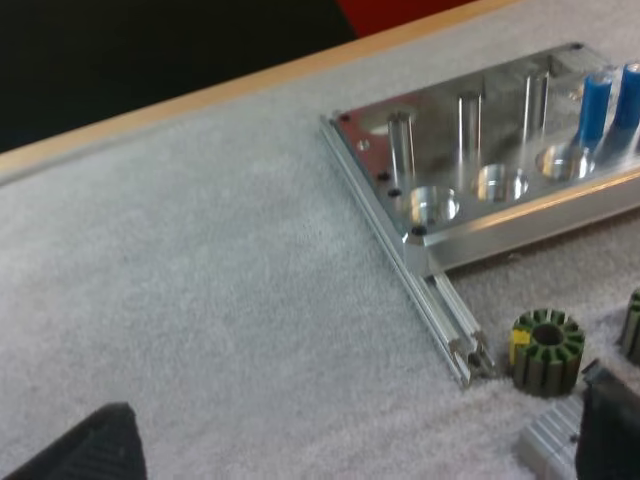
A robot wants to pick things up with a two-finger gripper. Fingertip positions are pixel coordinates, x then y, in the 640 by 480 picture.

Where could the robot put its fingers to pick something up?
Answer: [[504, 106], [564, 116]]

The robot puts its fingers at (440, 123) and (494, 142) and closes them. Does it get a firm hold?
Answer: Yes

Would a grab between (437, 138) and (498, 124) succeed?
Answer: Yes

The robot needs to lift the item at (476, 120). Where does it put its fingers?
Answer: [[446, 144], [489, 121]]

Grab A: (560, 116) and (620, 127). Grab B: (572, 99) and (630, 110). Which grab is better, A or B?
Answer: A

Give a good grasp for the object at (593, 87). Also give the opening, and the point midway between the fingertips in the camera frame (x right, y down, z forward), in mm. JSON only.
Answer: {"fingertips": [[579, 95], [605, 139]], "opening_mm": 59, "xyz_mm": [185, -96, 439]}

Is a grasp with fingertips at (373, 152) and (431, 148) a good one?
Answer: Yes

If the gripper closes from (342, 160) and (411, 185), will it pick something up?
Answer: No

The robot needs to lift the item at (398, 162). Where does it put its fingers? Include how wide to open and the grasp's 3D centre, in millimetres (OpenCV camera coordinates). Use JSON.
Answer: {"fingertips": [[369, 139], [435, 165]], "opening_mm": 62, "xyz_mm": [51, -73, 449]}

